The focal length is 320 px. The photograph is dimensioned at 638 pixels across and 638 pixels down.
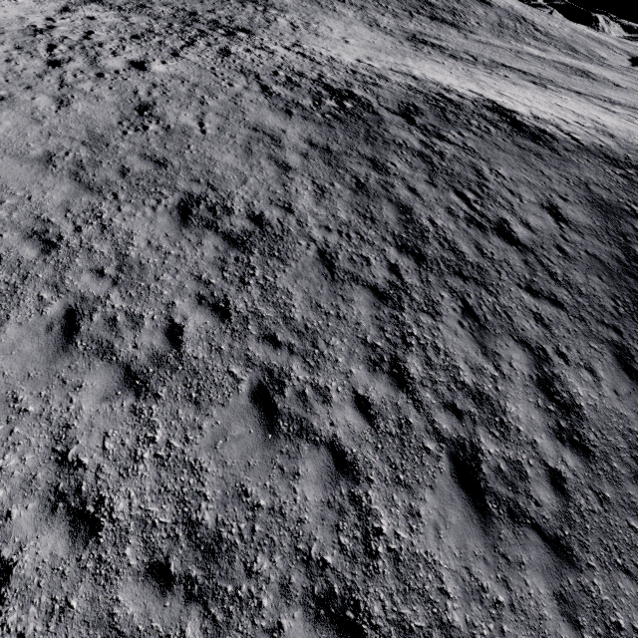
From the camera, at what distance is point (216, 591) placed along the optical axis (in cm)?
455

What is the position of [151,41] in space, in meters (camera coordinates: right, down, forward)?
(-9.02, -14.90, 17.12)

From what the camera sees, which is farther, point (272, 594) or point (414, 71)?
point (414, 71)

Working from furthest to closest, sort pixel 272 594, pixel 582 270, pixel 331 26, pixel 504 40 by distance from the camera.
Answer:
pixel 504 40
pixel 331 26
pixel 582 270
pixel 272 594

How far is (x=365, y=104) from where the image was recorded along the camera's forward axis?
15.7 metres

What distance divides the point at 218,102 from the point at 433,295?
11731 millimetres

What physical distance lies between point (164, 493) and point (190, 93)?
1474cm

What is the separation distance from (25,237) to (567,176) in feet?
62.4

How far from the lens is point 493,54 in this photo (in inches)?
1393

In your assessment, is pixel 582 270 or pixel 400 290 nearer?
pixel 400 290

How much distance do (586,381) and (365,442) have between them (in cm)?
594

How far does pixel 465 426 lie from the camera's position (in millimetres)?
6637

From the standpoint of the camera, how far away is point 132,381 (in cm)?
589

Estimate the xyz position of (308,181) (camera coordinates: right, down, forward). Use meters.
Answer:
(-0.35, -4.54, 10.55)

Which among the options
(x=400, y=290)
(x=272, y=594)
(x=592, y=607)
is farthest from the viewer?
(x=400, y=290)

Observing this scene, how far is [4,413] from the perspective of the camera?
17.0ft

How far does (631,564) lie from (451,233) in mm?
8544

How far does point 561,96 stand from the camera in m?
25.2

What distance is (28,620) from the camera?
4.02 metres

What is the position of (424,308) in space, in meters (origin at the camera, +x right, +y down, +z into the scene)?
(2.72, -0.27, 8.26)

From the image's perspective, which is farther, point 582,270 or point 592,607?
point 582,270

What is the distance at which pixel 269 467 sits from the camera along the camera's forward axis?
5547 millimetres

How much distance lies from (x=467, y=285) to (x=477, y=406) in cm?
359
